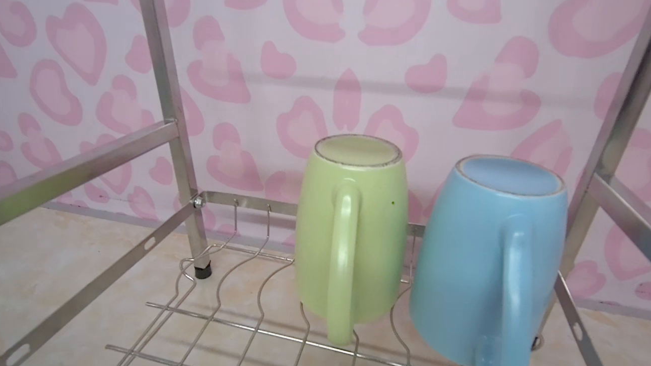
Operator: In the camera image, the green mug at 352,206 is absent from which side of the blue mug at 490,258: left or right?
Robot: Right.
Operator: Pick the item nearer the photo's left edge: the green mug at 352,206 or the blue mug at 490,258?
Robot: The green mug.
